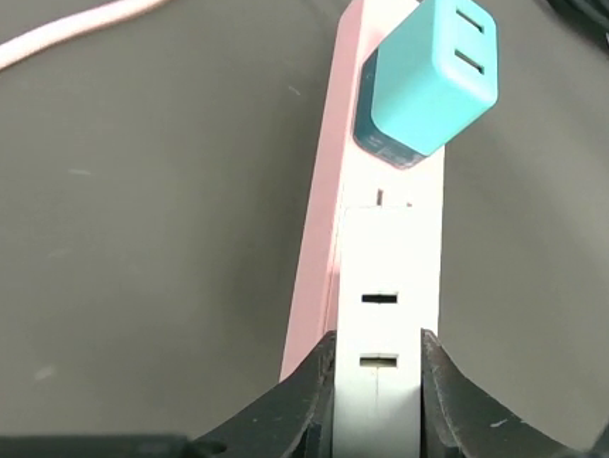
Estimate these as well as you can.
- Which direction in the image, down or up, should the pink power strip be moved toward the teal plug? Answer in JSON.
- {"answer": "up"}
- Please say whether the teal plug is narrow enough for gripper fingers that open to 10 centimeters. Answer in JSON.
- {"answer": true}
